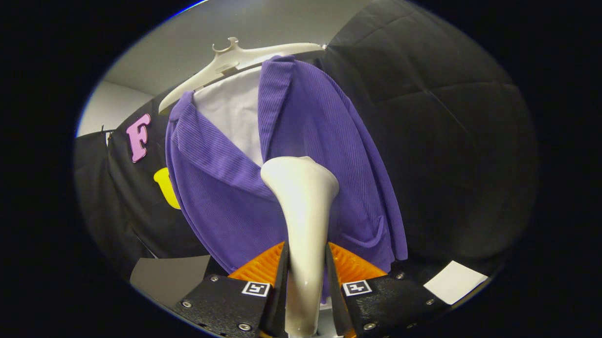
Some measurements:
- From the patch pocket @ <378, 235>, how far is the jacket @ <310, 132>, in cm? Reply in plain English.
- Roughly 21.2cm in a straight line.
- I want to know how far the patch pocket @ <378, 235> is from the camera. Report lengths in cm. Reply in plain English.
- Approximately 21.5cm.
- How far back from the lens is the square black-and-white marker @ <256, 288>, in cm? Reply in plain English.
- The camera is 5.6cm from the square black-and-white marker @ <256, 288>.
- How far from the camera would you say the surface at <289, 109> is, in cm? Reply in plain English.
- Depth: 21.7cm.
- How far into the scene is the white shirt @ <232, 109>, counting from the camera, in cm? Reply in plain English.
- 22.1cm or so.
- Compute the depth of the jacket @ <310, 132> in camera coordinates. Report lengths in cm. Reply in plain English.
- Somewhere near 21.9cm.
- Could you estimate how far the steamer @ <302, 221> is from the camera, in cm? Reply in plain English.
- Estimated at 12.9cm.
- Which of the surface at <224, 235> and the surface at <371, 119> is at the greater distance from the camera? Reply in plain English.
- Probably the surface at <371, 119>.
